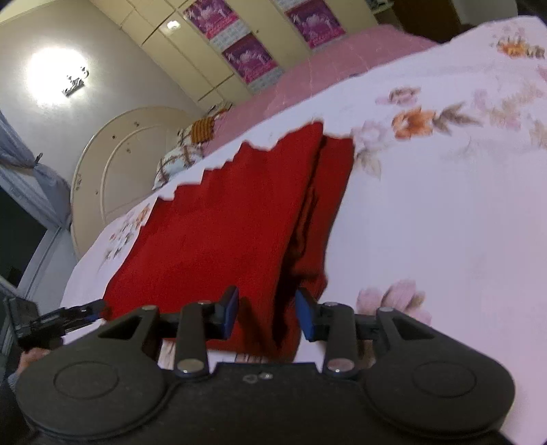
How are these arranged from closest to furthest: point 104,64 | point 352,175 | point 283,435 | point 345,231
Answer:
point 283,435 < point 345,231 < point 352,175 < point 104,64

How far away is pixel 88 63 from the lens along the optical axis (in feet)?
4.645

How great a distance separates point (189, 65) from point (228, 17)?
680 millimetres

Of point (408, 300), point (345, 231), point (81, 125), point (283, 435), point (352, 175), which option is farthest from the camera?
point (81, 125)

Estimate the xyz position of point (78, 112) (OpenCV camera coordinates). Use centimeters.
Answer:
(-140.6, -91.4, 134.4)

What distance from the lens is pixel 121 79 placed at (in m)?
1.723

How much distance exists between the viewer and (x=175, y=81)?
2320 millimetres

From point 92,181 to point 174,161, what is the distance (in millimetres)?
575

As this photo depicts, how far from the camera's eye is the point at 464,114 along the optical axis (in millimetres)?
170

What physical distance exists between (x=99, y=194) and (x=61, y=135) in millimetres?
561

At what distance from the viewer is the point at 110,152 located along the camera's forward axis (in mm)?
1491

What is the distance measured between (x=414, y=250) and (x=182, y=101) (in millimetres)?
2821

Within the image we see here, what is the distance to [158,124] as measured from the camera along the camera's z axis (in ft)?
6.349

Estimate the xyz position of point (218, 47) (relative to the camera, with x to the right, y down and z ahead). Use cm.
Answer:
(-48.9, -188.4, 202.1)

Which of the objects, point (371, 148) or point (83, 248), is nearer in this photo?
point (371, 148)

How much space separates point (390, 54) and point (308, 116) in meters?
0.929

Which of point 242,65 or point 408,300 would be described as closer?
point 408,300

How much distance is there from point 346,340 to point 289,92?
142.7cm

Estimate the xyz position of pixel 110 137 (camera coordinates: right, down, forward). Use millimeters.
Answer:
(-1142, -710, 1504)

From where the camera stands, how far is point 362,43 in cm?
113.1

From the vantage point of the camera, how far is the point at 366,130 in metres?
0.253

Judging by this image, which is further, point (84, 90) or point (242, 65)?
point (242, 65)

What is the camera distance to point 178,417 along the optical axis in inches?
1.65
